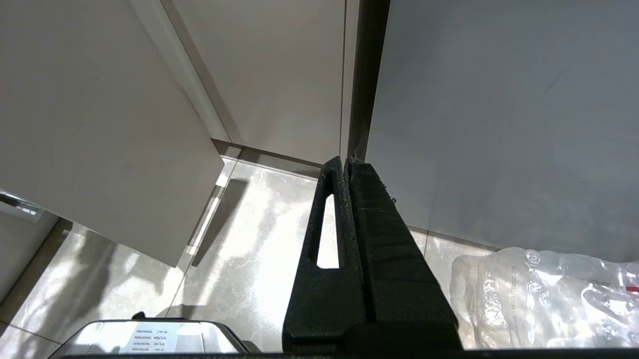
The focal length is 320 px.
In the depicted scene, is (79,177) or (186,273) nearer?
(79,177)

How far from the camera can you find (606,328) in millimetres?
622

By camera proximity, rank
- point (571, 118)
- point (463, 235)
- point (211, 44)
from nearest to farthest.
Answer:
point (571, 118) < point (211, 44) < point (463, 235)

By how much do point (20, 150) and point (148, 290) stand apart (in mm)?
555

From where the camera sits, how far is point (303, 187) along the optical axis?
2.986ft

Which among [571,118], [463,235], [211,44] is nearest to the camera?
[571,118]

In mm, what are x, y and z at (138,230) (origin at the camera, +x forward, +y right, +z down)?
(608, -349, 95)

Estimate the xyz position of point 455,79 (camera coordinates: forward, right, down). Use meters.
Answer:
(0.388, 0.162, -0.124)

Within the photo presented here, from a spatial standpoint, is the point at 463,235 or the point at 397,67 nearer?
the point at 397,67

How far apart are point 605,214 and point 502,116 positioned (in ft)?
1.006

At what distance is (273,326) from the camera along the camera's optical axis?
774 millimetres

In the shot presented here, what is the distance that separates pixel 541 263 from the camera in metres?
0.708

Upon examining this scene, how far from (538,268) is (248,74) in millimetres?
742

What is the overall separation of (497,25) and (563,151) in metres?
0.231

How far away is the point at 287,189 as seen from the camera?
0.909m

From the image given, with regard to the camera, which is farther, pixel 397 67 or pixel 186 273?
pixel 186 273

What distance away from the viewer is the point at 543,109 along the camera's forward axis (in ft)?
1.275

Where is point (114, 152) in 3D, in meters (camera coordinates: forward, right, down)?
(0.510, -0.333, -0.045)

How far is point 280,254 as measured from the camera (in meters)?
0.847

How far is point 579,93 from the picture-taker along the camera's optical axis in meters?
0.356

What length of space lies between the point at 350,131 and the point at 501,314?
52.6cm

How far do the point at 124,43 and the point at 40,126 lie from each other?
17.6 centimetres

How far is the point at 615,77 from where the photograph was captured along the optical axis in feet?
1.080
